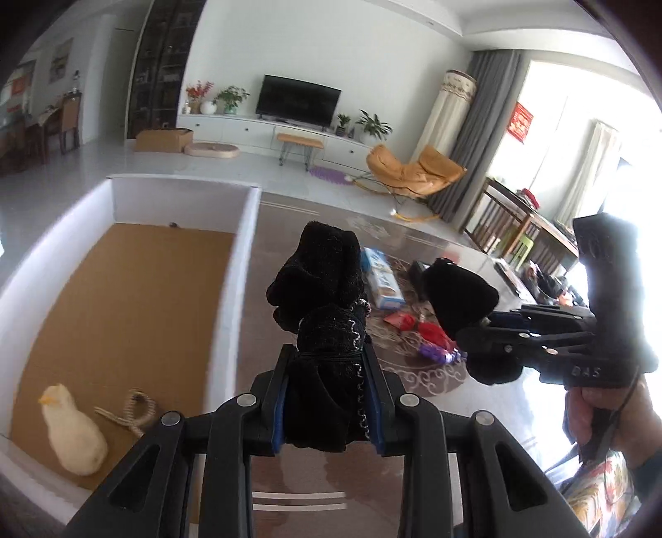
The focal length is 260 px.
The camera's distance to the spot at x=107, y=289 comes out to 0.28 m.
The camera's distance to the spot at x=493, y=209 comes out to 2.09 m.
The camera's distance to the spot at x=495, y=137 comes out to 1.84 m.
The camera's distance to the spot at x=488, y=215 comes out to 2.17 m.
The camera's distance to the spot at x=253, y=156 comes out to 2.46 m.
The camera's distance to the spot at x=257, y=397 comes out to 0.08 m.
